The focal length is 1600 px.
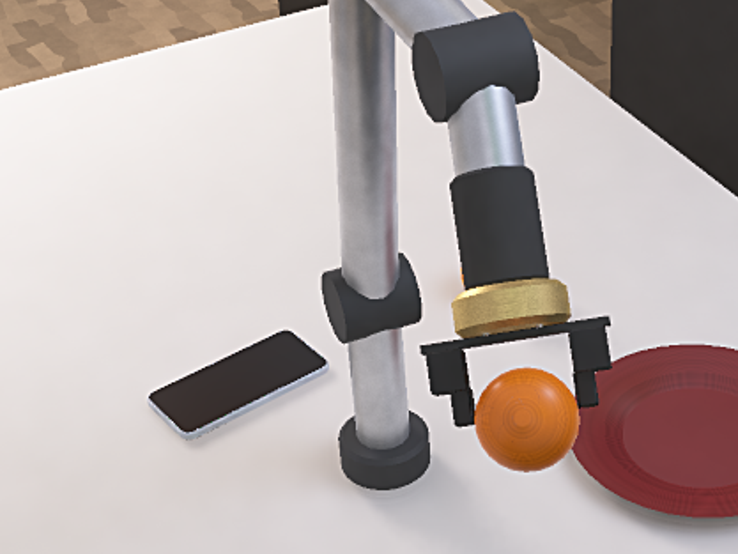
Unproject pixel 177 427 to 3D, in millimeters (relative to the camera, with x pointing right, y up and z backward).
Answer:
(-168, -133, -1428)

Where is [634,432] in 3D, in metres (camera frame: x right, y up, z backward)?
(0.231, -0.135, -1.382)

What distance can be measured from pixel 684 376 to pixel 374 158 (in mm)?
430

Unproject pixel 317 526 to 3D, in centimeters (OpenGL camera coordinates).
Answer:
(-4.2, -20.6, -132.3)

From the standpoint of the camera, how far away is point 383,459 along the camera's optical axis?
133.2cm

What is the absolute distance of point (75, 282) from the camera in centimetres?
163.9

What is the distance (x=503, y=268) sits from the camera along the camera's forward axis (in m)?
0.975

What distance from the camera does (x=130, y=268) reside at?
165.2cm

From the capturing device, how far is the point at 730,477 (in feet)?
4.353

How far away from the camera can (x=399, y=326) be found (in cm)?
127.6

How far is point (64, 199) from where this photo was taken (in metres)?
1.770

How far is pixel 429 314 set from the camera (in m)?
1.552

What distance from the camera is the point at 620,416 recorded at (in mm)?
1398

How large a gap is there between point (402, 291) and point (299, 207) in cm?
48.5

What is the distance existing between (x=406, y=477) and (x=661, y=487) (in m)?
0.213
